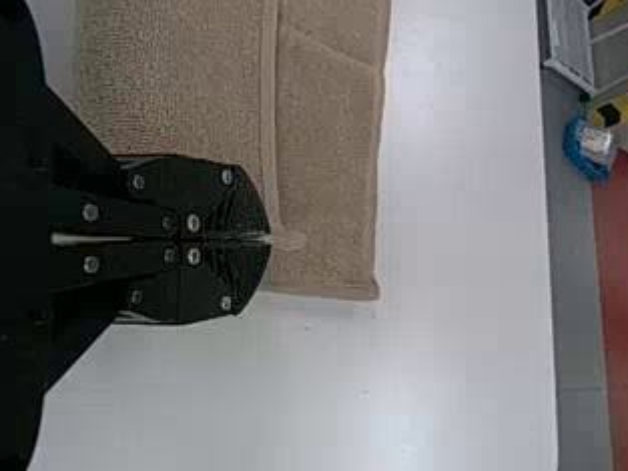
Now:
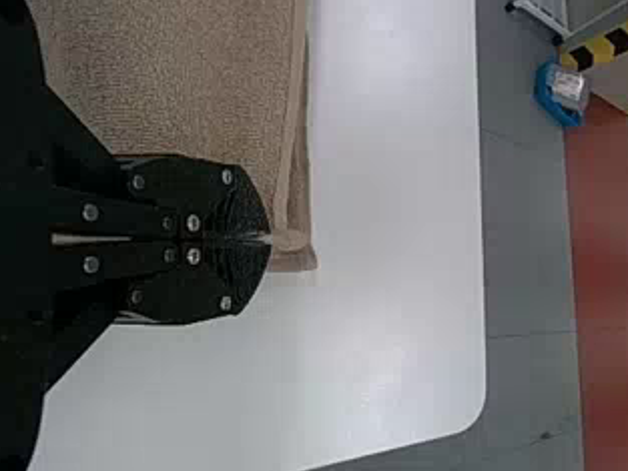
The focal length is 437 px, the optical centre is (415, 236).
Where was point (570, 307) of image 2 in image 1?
[601, 364]
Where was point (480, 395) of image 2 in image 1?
[554, 466]
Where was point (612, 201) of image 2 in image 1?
out of view
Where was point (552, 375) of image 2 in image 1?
[583, 436]
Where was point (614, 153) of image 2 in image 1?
out of view
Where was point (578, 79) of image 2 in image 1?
[606, 135]
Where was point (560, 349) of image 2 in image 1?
[591, 408]
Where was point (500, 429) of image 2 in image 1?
out of view
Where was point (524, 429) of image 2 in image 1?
out of view
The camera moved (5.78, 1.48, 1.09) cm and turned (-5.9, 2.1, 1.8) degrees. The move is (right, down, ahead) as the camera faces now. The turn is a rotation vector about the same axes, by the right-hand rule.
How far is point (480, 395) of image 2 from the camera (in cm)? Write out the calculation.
In image 1: (554, 466)
Lens distortion: small
With the camera's turn undone = (554, 466) rotated by (5.9, -2.1, -1.8) degrees = (537, 405)
Parallax in x = 537 - 480 = 57 px
Pixels from centre = 537 - 415 = 122 px
Depth = (focal length · move right - pixels from centre · move ahead) / parallax = (437 · 5.78 - 122 · 1.09) / 57 = (2525.86 - 132.98) / 57 = 2392.88 / 57 = 42.0 cm
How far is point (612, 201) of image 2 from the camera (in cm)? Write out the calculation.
In image 1: out of view, so can't triangulate
Depth ≈ 245.4 cm
